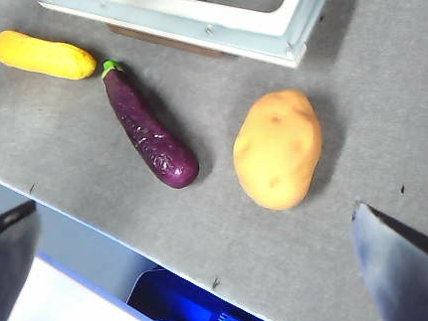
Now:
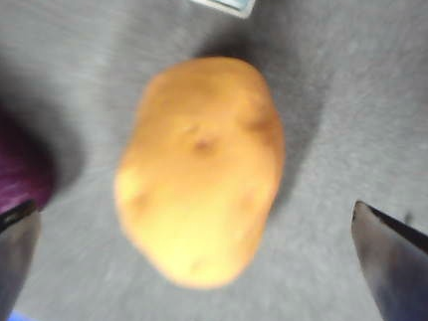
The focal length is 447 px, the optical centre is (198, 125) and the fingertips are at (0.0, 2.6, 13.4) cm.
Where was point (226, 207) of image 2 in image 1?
[287, 147]
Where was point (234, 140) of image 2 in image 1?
[290, 116]
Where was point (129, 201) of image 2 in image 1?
[240, 151]
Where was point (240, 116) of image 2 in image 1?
[294, 107]
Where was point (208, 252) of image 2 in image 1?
[278, 173]
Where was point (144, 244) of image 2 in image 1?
[247, 172]
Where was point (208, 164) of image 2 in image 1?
[278, 126]
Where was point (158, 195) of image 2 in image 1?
[253, 143]
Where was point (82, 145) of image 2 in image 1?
[213, 156]
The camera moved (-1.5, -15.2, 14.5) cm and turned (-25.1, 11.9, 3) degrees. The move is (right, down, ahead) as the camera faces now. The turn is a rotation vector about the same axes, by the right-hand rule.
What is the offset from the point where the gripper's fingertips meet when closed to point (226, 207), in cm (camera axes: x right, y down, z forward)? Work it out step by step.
In image 1: (287, 147)
Lens distortion: small
With the camera's turn undone = (287, 147) rotated by (25.1, -11.9, -3) degrees = (190, -60)
Shift in y = -60 - 207 = -267 px
Pixels from centre = -60 - 125 = -185 px
Depth = (focal length · move down - pixels from centre · move ahead) / shift = (447 · (-15.2) - (-185) · 14.5) / (-267) = (-6794.4 - (-2682.5)) / (-267) = -4111.9 / (-267) = 15.4 cm
Right of the camera = (x - centre x) · depth / focal length = (226 - 198) · 15.4 / 447 = 1.0 cm
Down from the camera = (y - centre y) · depth / focal length = (207 - 125) · 15.4 / 447 = 2.8 cm
Offset = (right, down, depth) - fingertips = (1.0, 2.8, 15.4) - (0.0, 2.6, 13.4) = (1.0, 0.2, 2.0) cm
Between the fingers? no
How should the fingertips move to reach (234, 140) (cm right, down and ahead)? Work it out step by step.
In image 1: (290, 116)
Lens distortion: small
With the camera's turn undone = (290, 116) rotated by (25.1, -11.9, -3) degrees = (193, -96)
Shift in y = -96 - 140 = -236 px
Pixels from centre = -96 - 125 = -221 px
Depth = (focal length · move down - pixels from centre · move ahead) / shift = (447 · (-15.2) - (-221) · 14.5) / (-236) = (-6794.4 - (-3204.5)) / (-236) = -3589.9 / (-236) = 15.2 cm
Right of the camera = (x - centre x) · depth / focal length = (234 - 198) · 15.2 / 447 = 1.2 cm
Down from the camera = (y - centre y) · depth / focal length = (140 - 125) · 15.2 / 447 = 0.5 cm
Offset = (right, down, depth) - fingertips = (1.2, 0.5, 15.2) - (0.0, 2.6, 13.4) = (1.2, -2.1, 1.8) cm
Between the fingers? no
